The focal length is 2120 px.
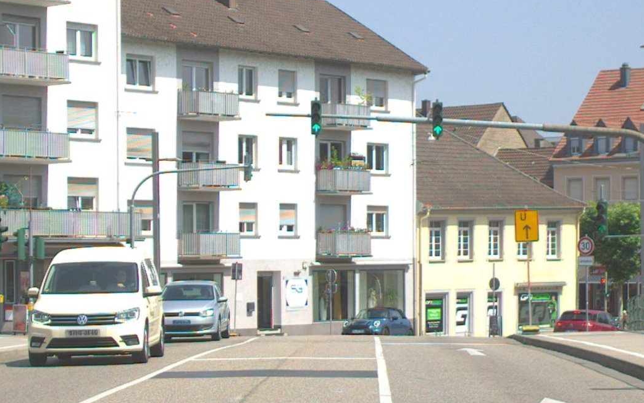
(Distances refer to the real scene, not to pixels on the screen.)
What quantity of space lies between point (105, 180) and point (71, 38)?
5.49 metres

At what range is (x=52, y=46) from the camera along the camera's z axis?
7661 cm

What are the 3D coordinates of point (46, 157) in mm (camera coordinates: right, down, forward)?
(-9906, -1553, 75825)

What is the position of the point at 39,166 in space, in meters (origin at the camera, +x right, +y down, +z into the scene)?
(-10.12, -1.24, 75.75)

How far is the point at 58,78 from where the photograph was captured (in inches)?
2965

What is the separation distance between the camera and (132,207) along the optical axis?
262 feet

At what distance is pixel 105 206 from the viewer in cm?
7883

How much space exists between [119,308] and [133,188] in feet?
159

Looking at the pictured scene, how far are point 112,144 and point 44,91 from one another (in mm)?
3938

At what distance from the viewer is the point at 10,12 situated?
7476cm

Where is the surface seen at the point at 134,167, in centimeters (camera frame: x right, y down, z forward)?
(-709, -126, 7980)

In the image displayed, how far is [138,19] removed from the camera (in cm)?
8003

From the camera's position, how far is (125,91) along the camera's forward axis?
7948 cm

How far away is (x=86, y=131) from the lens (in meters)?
76.2

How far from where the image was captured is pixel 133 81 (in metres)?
79.9

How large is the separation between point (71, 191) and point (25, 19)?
643cm
